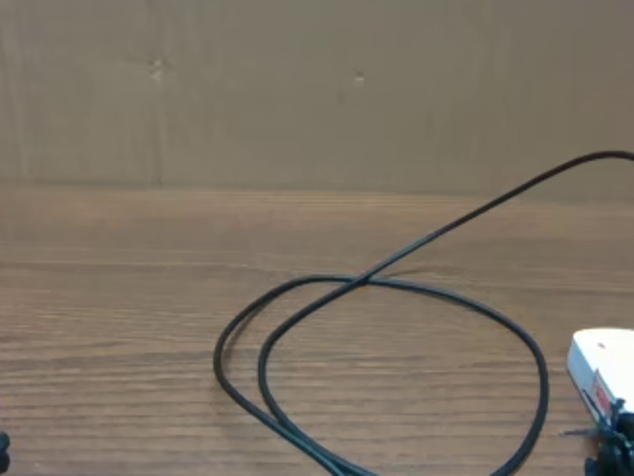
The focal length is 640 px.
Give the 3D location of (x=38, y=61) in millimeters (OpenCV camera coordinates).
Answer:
(-266, -168, 587)

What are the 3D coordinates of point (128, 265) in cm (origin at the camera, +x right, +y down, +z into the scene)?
(-14.9, 2.1, 49.8)

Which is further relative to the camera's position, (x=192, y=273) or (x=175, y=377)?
(x=192, y=273)

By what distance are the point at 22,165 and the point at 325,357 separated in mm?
412

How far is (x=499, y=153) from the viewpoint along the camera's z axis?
61.1cm

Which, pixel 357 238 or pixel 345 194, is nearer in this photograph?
pixel 357 238

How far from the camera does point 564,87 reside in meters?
0.58

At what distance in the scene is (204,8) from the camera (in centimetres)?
56.0

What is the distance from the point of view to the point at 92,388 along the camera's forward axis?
1.223 feet

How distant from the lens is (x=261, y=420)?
320mm

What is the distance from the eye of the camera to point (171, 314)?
44.0 centimetres

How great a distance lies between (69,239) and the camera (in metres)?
0.53

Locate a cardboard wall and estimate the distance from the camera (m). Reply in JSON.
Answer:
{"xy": [302, 20], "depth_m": 0.561}

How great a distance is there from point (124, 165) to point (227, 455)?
38.2 cm

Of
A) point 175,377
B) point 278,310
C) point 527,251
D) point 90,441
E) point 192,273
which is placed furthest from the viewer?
point 527,251

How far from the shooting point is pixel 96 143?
622mm

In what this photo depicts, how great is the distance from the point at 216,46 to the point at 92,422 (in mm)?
359

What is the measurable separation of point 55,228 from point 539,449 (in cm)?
42.0
